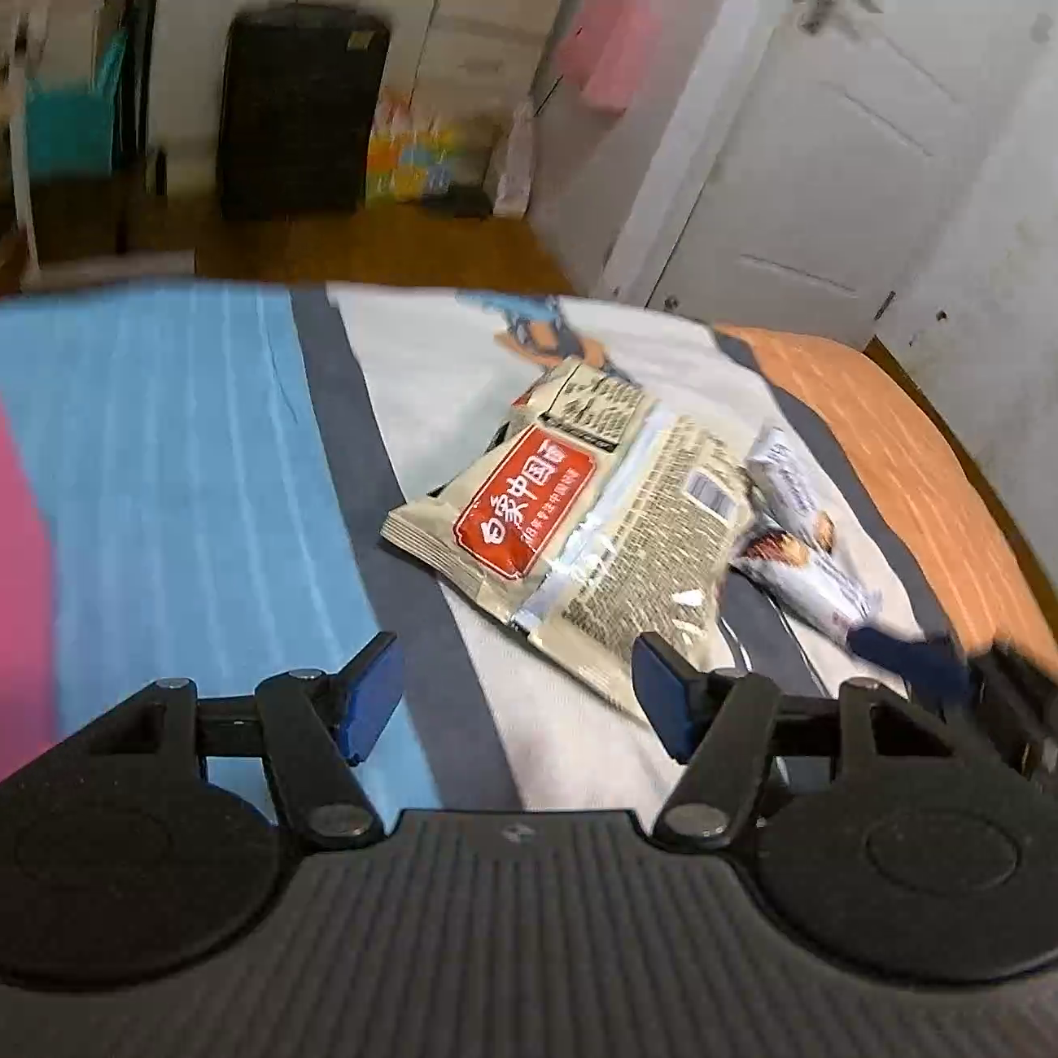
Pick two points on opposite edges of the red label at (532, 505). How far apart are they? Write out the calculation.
True span ≈ 3.7 cm
Endpoints: (490, 477), (559, 524)
Span in the image = √((559 - 490)² + (524 - 477)²) = 83 px
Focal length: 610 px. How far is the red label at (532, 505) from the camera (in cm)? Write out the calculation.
Distance = focal length · true span / span in the image = 610 · 3.7 / 83 = 27.2 cm
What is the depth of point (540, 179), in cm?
148.4
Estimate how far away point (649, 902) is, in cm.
4.8
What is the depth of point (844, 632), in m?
0.30
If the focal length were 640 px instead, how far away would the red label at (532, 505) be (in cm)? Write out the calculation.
Distance = focal length · true span / span in the image = 640 · 3.7 / 83 = 28.5 cm
